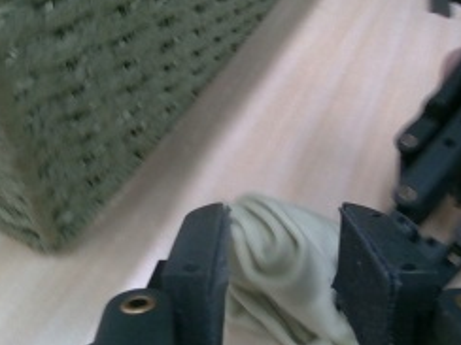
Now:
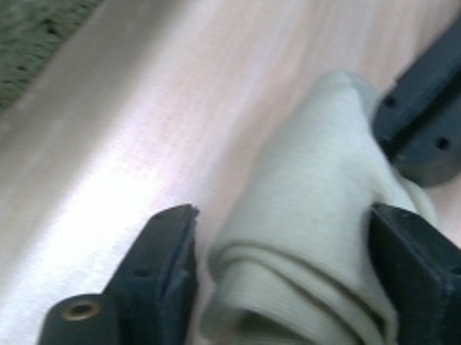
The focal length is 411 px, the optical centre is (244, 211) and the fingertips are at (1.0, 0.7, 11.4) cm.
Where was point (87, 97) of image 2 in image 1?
[156, 199]
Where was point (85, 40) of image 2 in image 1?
[157, 159]
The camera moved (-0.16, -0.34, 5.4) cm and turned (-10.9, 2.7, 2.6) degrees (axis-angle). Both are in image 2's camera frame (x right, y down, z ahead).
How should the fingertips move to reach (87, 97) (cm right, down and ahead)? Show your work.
Same point in image 1: (156, 199)
Lens distortion: small
With the camera's turn undone = (156, 199) rotated by (10.9, -2.7, -2.6) degrees = (131, 123)
Disparity in x = 131 − 87 = 44 px
Pixels from centre = 131 − 244 = -113 px
Depth = (focal length × move right − pixels from centre × move ahead) / disparity = (411 × (-0.16) − (-113) × 5.4) / 44 = (-65.76 − (-610.2)) / 44 = 544.44 / 44 = 12.4 cm
Right of the camera = (x − centre x) × depth / focal length = (87 − 244) × 12.4 / 411 = -4.7 cm
Down from the camera = (y − centre y) × depth / focal length = (97 − 211) × 12.4 / 411 = -3.4 cm
Offset = (right, down, depth) − fingertips = (-4.7, -3.4, 12.4) − (1.0, 0.7, 11.4) = (-5.7, -4.1, 1.0) cm
Between the fingers? no
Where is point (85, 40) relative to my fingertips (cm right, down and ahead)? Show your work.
Same point in image 1: (157, 159)
Lens distortion: small
With the camera's turn undone = (157, 159) rotated by (10.9, -2.7, -2.6) degrees = (128, 80)
Disparity in x = 128 − 85 = 43 px
Pixels from centre = 128 − 244 = -116 px
Depth = (focal length × move right − pixels from centre × move ahead) / disparity = (411 × (-0.16) − (-116) × 5.4) / 43 = (-65.76 − (-626.4)) / 43 = 560.64 / 43 = 13.0 cm
Right of the camera = (x − centre x) × depth / focal length = (85 − 244) × 13.0 / 411 = -5.0 cm
Down from the camera = (y − centre y) × depth / focal length = (40 − 211) × 13.0 / 411 = -5.4 cm
Offset = (right, down, depth) − fingertips = (-5.0, -5.4, 13.0) − (1.0, 0.7, 11.4) = (-6.0, -6.1, 1.6) cm
Between the fingers? no
